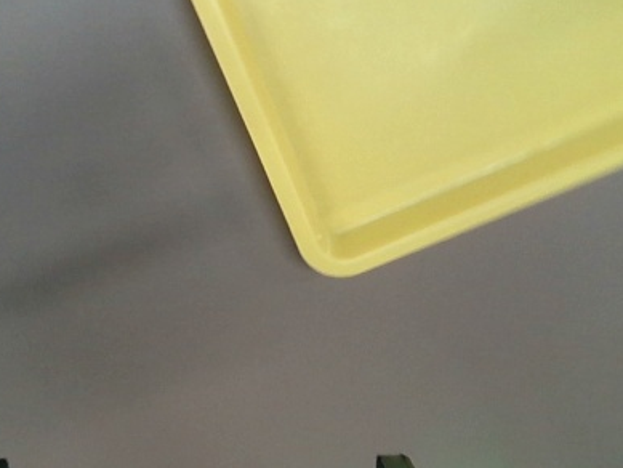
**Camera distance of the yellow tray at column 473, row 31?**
Maybe 44.7 centimeters.

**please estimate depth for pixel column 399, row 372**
Maybe 56.1 centimeters.

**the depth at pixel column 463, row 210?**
It's roughly 47.6 centimeters from the lens.

